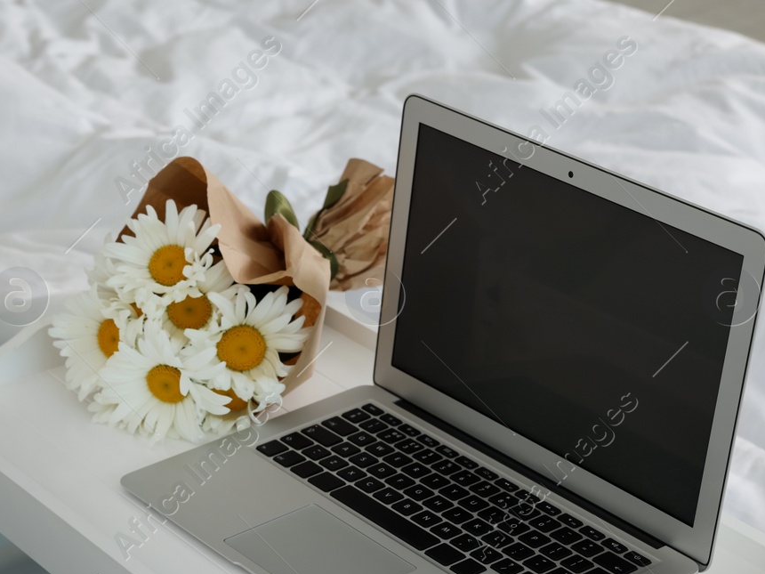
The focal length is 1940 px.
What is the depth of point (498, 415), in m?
1.224
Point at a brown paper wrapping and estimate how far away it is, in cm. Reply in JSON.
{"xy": [251, 245], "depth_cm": 130.7}
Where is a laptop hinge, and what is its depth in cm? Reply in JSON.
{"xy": [532, 474], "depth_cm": 120.9}
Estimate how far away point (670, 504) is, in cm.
112.6
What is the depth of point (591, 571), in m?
1.118
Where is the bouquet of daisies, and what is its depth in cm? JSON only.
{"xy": [212, 302], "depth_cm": 127.7}
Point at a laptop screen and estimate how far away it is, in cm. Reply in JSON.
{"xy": [565, 319], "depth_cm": 116.1}
